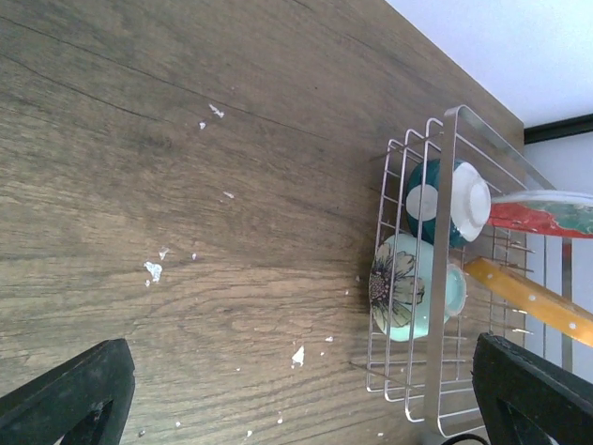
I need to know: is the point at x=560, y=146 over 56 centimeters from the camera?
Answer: Yep
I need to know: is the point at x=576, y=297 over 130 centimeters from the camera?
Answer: Nope
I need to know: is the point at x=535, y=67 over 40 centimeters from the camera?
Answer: Yep
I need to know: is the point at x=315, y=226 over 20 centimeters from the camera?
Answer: Yep
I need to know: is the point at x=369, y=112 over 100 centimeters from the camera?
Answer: Nope
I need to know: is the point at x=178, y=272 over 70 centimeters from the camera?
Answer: Nope
